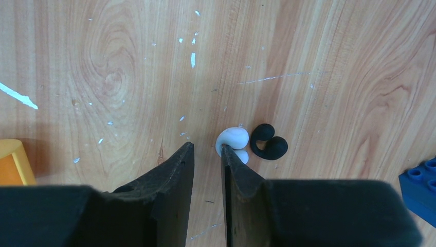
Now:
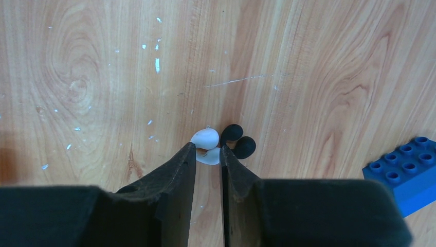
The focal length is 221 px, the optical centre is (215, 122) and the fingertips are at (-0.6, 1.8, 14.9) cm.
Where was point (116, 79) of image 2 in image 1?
[151, 73]
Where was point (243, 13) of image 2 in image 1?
[283, 7]
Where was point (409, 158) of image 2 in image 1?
out of view
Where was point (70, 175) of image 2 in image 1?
[100, 169]
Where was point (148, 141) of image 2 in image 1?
[179, 138]
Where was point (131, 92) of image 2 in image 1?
[165, 87]
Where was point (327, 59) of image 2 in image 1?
[367, 57]
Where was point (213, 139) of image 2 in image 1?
[242, 138]
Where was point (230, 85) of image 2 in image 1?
[265, 82]
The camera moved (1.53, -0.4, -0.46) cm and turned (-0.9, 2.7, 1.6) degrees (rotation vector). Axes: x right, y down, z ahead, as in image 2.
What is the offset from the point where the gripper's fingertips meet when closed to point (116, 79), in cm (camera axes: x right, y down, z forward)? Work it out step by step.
Match in image 1: (151, 73)
Lens distortion: small
Corrected for the turn = (151, 73) rotated by (0.9, -2.7, -1.6) degrees = (138, 71)
Shift in x = 138 - 116 = 22 px
Pixels from centre = 138 - 215 = -77 px
Depth = (focal length * move right - pixels from centre * move ahead) / shift = (221 * 1.53 - (-77) * (-0.46)) / 22 = (338.13 - 35.42) / 22 = 302.71 / 22 = 13.8 cm
Right of the camera = (x - centre x) * depth / focal length = (116 - 215) * 13.8 / 221 = -6.2 cm
Down from the camera = (y - centre y) * depth / focal length = (79 - 122) * 13.8 / 221 = -2.7 cm
Offset = (right, down, depth) - fingertips = (-6.2, -2.7, 13.8) - (-0.6, 1.8, 14.9) = (-5.6, -4.5, -1.1) cm
If I closed now, would that point be between the fingertips? no
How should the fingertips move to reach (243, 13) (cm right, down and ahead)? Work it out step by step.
Match in image 1: (283, 7)
Lens distortion: small
Corrected for the turn = (283, 7) rotated by (0.9, -2.7, -1.6) degrees = (269, 2)
Shift in x = 269 - 243 = 26 px
Pixels from centre = 269 - 215 = 54 px
Depth = (focal length * move right - pixels from centre * move ahead) / shift = (221 * 1.53 - 54 * (-0.46)) / 26 = (338.13 - (-24.84)) / 26 = 362.97 / 26 = 14.0 cm
Right of the camera = (x - centre x) * depth / focal length = (243 - 215) * 14.0 / 221 = 1.8 cm
Down from the camera = (y - centre y) * depth / focal length = (13 - 122) * 14.0 / 221 = -6.9 cm
Offset = (right, down, depth) - fingertips = (1.8, -6.9, 14.0) - (-0.6, 1.8, 14.9) = (2.4, -8.7, -0.9) cm
If I closed now, would that point be between the fingertips? no
